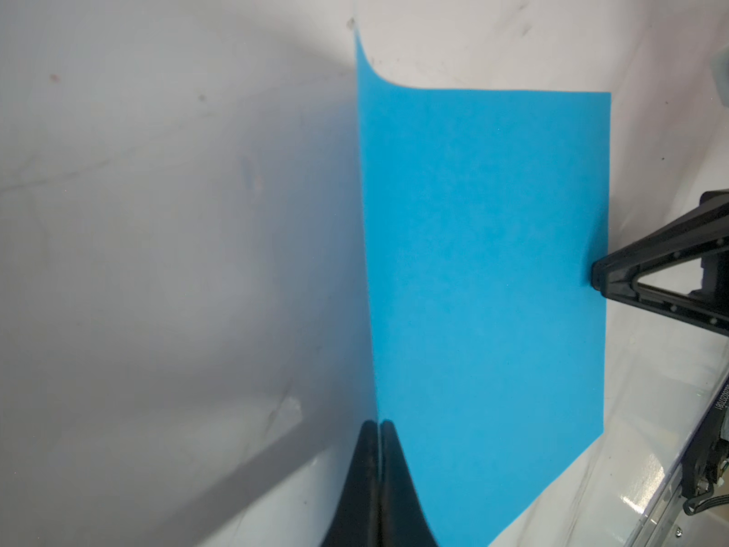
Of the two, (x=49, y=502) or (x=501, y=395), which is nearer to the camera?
(x=49, y=502)

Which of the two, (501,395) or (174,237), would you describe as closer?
(174,237)

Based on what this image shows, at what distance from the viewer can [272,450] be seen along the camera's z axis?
0.09m

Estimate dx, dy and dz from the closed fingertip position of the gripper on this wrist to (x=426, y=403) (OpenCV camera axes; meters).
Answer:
(0.020, -0.002, 0.023)

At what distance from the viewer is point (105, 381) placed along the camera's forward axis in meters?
0.07

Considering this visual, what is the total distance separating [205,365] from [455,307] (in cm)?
8.4

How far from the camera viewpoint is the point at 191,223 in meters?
0.07

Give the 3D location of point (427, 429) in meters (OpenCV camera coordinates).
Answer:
(0.025, 0.057, 0.121)

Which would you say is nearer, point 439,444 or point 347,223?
point 347,223

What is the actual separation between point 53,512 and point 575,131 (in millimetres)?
211

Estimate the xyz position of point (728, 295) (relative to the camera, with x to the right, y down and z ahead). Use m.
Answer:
(0.184, 0.010, 0.147)

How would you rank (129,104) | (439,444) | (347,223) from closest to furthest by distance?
(129,104) < (347,223) < (439,444)

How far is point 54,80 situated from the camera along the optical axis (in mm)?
60

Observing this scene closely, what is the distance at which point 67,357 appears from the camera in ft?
0.22

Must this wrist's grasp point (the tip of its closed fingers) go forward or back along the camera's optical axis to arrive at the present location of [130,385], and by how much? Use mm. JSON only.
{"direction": "back", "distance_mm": 21}

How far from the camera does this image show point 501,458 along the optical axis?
0.15 meters

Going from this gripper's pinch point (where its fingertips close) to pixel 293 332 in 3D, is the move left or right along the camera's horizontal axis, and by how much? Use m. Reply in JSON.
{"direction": "left", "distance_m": 0.024}

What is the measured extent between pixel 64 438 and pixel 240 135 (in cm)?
7.4

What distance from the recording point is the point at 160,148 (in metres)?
0.07

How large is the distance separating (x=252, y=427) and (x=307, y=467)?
0.02 metres

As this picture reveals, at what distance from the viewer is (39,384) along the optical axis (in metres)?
0.07

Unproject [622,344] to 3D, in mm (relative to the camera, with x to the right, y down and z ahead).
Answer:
(173, 44, 198)

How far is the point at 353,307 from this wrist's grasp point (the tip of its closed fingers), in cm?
3.9

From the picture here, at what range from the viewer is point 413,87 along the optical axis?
9.4 cm

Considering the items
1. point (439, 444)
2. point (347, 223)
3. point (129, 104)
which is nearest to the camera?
point (129, 104)

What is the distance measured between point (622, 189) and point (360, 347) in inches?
6.97

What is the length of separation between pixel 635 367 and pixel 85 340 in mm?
299
